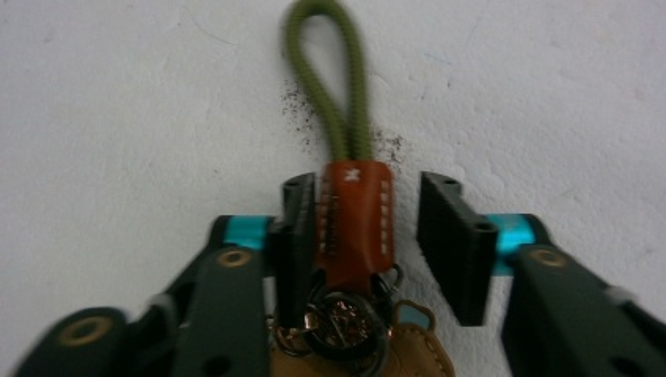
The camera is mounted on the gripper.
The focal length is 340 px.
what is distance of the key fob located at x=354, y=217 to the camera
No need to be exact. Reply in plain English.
87 millimeters.

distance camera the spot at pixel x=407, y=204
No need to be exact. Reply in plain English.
Approximately 114 millimeters.

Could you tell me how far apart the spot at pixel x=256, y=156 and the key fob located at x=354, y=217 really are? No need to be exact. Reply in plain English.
Somewhere around 51 millimeters.

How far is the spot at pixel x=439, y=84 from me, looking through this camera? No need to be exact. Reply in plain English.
123 millimeters, roughly.

